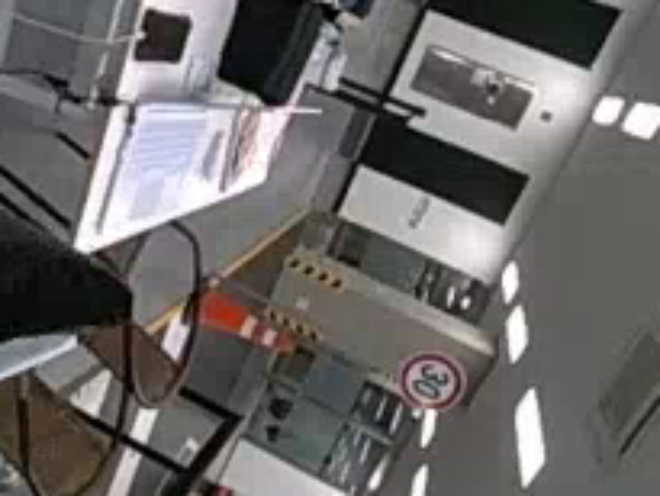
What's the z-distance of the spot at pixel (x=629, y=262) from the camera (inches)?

220.8 inches, roughly.

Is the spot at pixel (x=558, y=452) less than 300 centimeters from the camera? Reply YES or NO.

NO

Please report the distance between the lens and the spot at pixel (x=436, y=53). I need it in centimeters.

Its depth is about 900.7 centimeters.

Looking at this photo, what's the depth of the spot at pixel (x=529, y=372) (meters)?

That's 6.642 meters.

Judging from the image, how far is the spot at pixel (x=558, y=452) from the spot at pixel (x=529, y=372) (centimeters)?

Looks like 164.5 centimeters.

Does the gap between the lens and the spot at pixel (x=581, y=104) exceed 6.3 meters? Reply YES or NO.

YES

